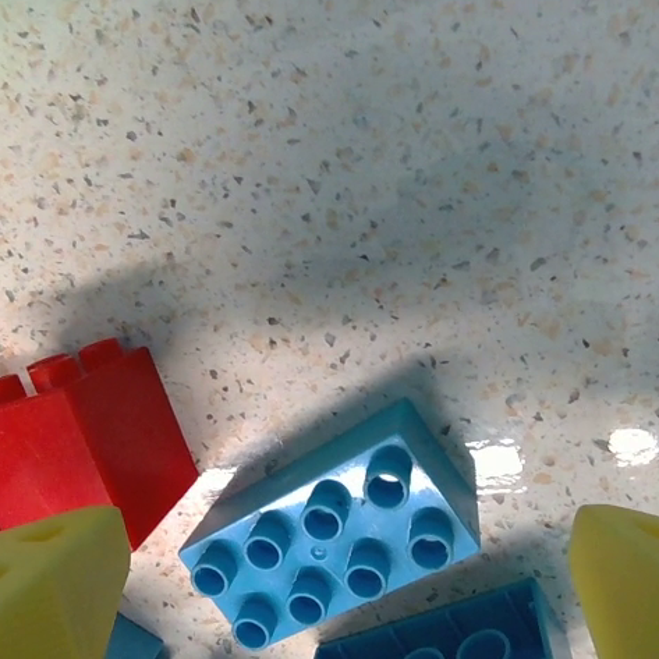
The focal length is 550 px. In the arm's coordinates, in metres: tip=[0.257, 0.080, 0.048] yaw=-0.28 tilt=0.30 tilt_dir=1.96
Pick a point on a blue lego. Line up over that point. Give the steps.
Blue lego: at (369, 513)
Spot straight below the gripper: (364, 479)
Error right in the image ≈ 0.001 m
Error up in the image ≈ -0.009 m
Image right, in the arm's axes = (cos(yaw), sin(yaw)) = (cos(-0.28), sin(-0.28)) = (0.961, -0.276)
Image up, in the arm's axes = (-sin(yaw), cos(yaw)) = (0.276, 0.961)
Move = error right × image right + error up × image up = 0.001 × (0.961, -0.276) + (-0.009) × (0.276, 0.961) = (-0.002, -0.009) m
Target = tip + move = (0.257, 0.080) + (-0.002, -0.009) = (0.255, 0.071) m
Length of the move = √((-0.002)² + (-0.009)²) = 0.009 m
Lined up already (within 0.02 m)? 0.009 < 0.02, so yes
